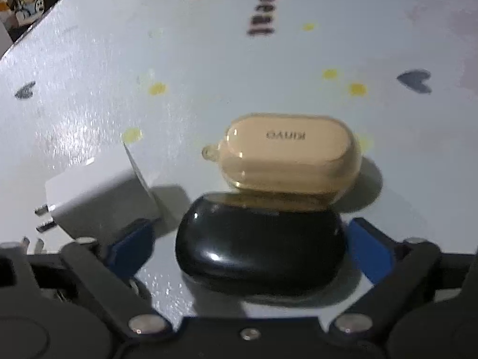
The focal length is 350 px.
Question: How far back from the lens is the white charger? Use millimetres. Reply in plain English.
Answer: The photo places the white charger at a depth of 156 millimetres.

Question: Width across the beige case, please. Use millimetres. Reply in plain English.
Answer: The real width of the beige case is roughly 40 millimetres.

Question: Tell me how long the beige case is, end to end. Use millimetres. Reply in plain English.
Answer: Along its longest axis, the beige case measures 72 millimetres.

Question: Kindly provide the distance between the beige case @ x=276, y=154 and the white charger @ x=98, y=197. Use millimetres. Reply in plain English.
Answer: The distance of the beige case @ x=276, y=154 from the white charger @ x=98, y=197 is about 88 millimetres.

